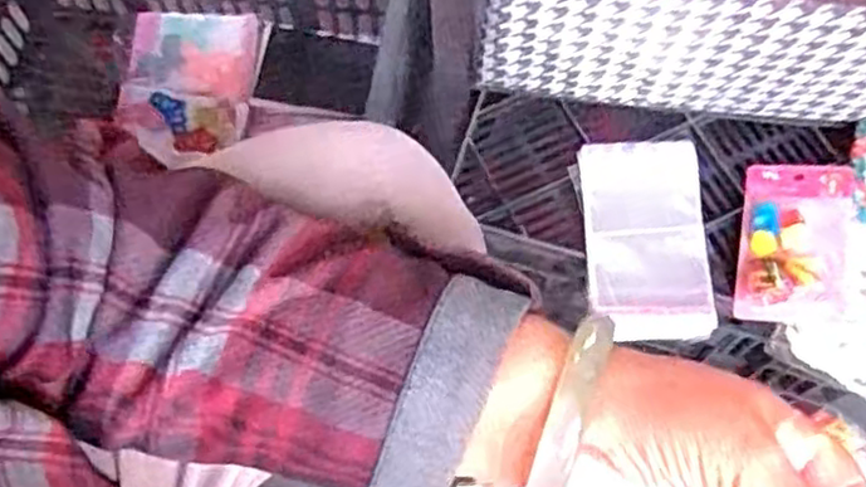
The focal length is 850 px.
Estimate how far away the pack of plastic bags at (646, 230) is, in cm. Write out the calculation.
Edge pixels: (636, 142), (656, 343)
Physical size ≈ 16.0 cm
Apparent size = √((656 - 636)² + (343 - 142)²) = 202 px
Distance from the camera = focal length · physical size / apparent size = 850 · 16.0 / 202 = 67.3 cm
